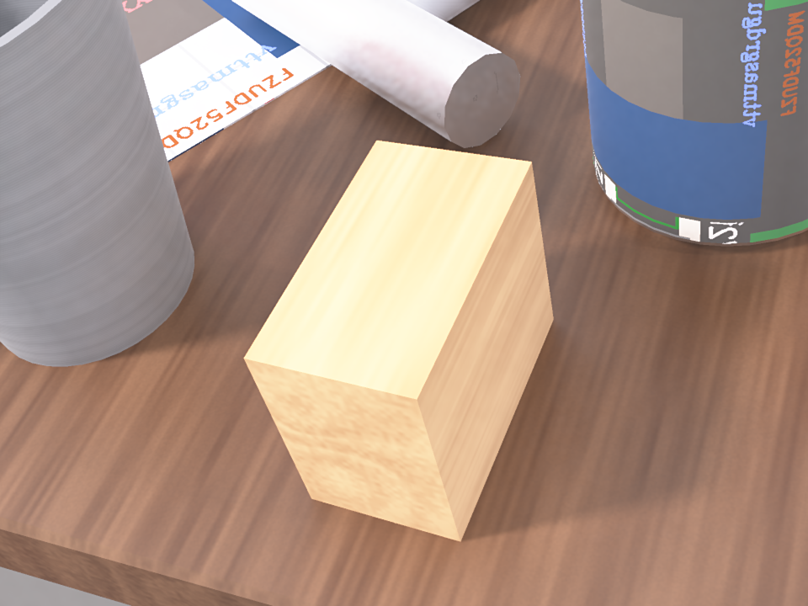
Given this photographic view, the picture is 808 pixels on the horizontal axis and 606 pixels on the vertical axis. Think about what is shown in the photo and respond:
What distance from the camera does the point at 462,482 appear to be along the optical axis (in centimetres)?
21.6

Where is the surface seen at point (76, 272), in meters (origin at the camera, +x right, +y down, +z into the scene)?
(-0.074, -0.007, 0.248)

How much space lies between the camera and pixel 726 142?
0.759ft

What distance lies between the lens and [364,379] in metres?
0.191

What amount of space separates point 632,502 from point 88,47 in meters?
0.142

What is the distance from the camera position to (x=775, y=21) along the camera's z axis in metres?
0.208

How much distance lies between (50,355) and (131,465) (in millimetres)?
40

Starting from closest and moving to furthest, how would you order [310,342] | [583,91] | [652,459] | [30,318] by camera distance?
[310,342], [652,459], [30,318], [583,91]

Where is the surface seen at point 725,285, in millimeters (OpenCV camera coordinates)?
(74, -4, 252)

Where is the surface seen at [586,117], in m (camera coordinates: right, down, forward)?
(0.050, -0.050, 0.299)

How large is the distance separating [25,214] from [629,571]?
5.59 inches

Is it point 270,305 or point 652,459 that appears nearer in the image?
point 652,459

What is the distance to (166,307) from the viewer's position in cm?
27.7

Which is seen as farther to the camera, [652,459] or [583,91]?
[583,91]

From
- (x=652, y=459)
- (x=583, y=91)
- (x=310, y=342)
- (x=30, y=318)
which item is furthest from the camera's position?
(x=583, y=91)

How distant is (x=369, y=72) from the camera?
304 mm

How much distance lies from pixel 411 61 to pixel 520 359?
95 millimetres

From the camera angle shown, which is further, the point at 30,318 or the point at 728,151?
the point at 30,318

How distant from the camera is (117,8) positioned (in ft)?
0.759

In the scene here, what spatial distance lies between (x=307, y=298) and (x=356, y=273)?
1.0cm

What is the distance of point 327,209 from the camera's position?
0.967 feet

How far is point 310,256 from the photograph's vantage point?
0.213 metres

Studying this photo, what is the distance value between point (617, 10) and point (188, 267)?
126mm
